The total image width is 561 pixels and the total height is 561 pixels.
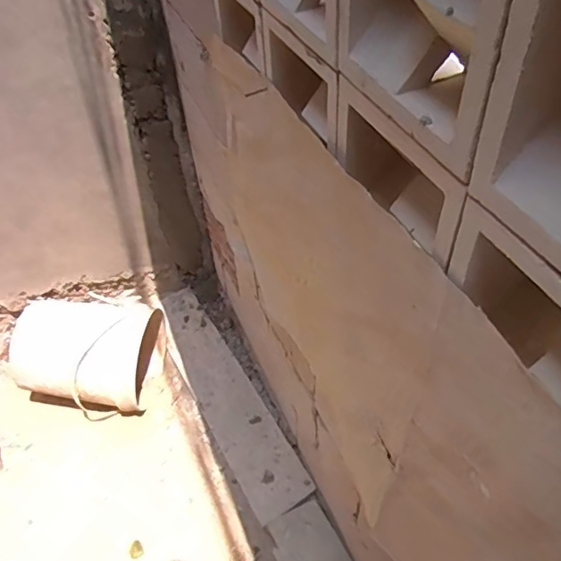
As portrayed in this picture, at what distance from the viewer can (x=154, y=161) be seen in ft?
4.91

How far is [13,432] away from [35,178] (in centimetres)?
74.0

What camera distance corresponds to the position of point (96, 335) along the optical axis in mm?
1450

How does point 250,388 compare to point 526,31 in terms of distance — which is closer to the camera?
point 526,31

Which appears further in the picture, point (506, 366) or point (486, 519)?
point (486, 519)

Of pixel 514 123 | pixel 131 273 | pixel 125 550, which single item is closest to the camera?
pixel 514 123

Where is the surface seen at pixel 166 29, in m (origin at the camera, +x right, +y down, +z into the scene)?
(-0.266, -0.588, 1.222)

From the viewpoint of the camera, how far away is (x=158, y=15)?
1206 millimetres

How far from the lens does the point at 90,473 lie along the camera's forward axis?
1470mm

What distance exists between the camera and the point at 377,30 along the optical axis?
0.44m

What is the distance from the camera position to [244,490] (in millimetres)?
1405

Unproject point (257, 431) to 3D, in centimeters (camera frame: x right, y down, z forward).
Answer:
(-6.4, 42.9, 150.6)

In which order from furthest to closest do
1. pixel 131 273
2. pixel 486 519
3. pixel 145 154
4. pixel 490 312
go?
pixel 131 273, pixel 145 154, pixel 486 519, pixel 490 312

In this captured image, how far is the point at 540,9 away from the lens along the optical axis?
0.884 ft

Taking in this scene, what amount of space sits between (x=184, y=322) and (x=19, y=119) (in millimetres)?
783

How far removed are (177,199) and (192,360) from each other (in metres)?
0.51

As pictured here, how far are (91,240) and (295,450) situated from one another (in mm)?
903

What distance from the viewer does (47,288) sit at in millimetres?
1698

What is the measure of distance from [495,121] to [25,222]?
1.43 m

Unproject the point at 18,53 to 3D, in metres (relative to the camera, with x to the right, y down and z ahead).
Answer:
(-0.582, -0.505, 1.167)

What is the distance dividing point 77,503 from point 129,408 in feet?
0.88

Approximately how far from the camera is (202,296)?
1.86 m

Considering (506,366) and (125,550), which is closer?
(506,366)
